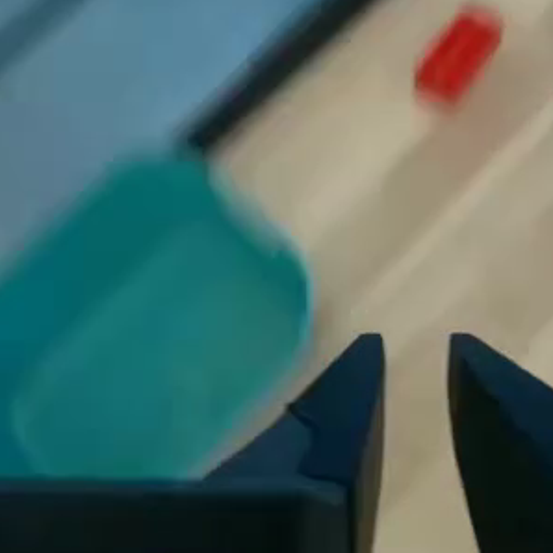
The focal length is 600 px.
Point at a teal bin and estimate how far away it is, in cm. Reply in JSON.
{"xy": [117, 353], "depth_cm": 37.2}
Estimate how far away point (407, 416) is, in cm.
34.5
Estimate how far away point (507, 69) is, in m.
0.418
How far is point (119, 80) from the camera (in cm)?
146.3
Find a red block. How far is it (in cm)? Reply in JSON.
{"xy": [464, 47], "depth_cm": 40.6}
